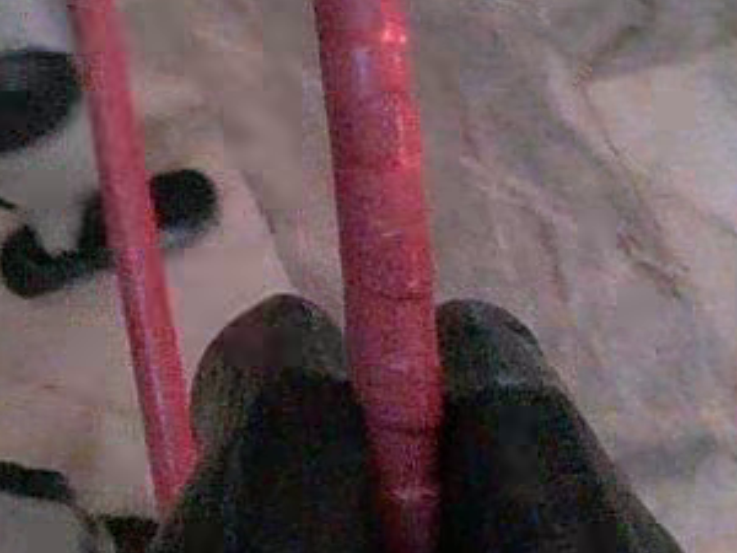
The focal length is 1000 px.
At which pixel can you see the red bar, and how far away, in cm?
(357, 67), 7.1 cm

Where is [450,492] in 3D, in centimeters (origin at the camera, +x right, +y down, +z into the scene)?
(0.6, 1.5, 6.9)

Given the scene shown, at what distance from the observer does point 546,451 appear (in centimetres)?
6.8

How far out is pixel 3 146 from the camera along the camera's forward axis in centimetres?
47.8

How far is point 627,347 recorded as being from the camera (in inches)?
32.43

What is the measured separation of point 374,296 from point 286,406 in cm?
1.0

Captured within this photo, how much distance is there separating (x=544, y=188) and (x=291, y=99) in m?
0.230

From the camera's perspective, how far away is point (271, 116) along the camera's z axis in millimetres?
865

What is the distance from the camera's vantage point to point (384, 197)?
0.237 feet

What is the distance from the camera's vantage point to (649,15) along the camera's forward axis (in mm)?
910

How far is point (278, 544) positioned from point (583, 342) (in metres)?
0.784

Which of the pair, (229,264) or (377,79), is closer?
(377,79)

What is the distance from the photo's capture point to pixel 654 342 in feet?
2.711

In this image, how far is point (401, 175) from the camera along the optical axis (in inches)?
2.85

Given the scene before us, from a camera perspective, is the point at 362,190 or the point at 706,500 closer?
the point at 362,190

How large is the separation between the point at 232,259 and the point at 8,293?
19.1 cm

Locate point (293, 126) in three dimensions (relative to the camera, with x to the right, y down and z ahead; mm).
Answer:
(-66, -130, 864)
